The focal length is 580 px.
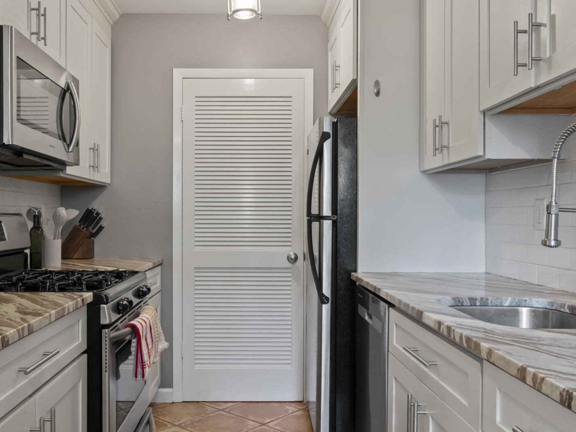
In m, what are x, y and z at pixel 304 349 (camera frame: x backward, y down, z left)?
(-3.64, 0.83, -0.09)

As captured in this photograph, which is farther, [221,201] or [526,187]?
[221,201]

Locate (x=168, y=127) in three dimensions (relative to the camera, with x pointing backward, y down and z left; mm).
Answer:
(-3781, -579, 793)

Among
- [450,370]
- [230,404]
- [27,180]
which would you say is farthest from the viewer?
[230,404]

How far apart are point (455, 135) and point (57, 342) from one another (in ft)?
5.53

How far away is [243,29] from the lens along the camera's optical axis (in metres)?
3.82

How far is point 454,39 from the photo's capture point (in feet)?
7.95

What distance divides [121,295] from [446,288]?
125 cm

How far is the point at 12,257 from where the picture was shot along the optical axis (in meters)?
2.58

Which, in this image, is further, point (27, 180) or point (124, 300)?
point (27, 180)

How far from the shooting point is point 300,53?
384 cm

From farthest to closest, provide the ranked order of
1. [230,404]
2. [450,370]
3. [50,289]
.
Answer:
1. [230,404]
2. [50,289]
3. [450,370]

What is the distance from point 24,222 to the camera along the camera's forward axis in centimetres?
276

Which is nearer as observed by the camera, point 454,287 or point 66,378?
point 66,378

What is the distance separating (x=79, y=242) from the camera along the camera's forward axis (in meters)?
3.44

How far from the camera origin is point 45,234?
3027 mm

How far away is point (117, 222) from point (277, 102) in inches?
51.2

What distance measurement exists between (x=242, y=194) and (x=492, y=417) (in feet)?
8.75

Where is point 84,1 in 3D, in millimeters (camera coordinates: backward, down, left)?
(-3099, -1158, 1108)

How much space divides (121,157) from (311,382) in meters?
1.86

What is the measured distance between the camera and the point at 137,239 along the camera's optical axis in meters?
3.73

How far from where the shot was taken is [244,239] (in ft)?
12.4

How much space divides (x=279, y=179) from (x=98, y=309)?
1.97 metres
